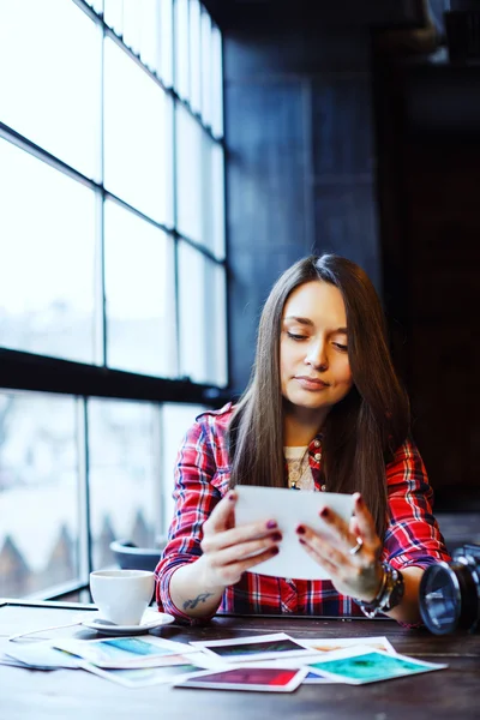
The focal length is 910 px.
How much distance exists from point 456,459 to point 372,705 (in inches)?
267

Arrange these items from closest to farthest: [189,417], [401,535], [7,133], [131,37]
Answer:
[401,535], [7,133], [131,37], [189,417]

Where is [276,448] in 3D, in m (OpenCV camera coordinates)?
(0.07, 0.17, 1.81)

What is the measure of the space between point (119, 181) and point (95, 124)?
0.33 metres

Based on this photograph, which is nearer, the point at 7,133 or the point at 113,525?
the point at 7,133

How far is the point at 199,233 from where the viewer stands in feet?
17.1

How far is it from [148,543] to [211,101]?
2754 mm

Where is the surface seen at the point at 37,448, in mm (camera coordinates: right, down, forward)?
(-716, 313, 3236)

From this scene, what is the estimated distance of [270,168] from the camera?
18.7ft

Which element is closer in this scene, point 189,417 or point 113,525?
point 113,525

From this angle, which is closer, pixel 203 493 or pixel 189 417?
pixel 203 493

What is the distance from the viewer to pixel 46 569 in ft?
10.8

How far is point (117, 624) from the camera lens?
1434mm

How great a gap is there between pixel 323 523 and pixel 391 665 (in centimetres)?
21

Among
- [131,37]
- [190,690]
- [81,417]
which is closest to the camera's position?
[190,690]

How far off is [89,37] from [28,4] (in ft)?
1.81

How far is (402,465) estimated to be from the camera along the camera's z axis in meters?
1.85

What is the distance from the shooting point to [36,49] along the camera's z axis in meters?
3.10

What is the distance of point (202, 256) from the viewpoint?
17.3ft

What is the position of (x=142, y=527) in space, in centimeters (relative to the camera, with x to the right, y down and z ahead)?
(-45, 77, 420)

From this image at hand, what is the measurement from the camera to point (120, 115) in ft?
12.7

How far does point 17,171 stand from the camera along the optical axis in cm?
294

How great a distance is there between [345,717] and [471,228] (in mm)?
7317
